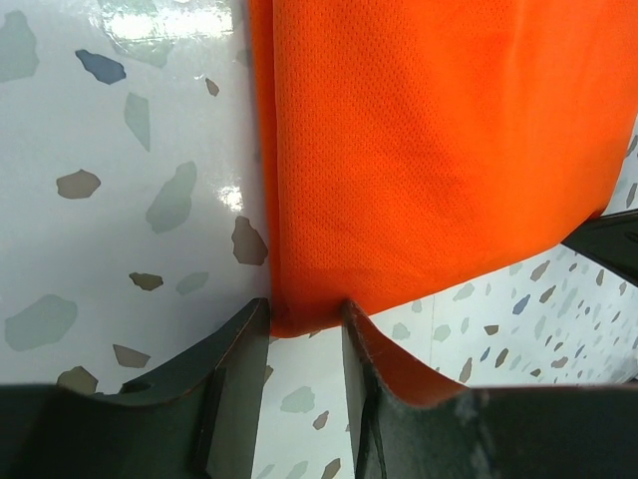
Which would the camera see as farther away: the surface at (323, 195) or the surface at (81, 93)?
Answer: The surface at (323, 195)
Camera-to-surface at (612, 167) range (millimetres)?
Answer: 227 millimeters
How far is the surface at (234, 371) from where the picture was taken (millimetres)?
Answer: 87 millimeters
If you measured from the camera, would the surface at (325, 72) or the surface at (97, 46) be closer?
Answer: The surface at (97, 46)
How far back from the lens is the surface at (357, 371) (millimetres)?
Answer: 81 millimeters
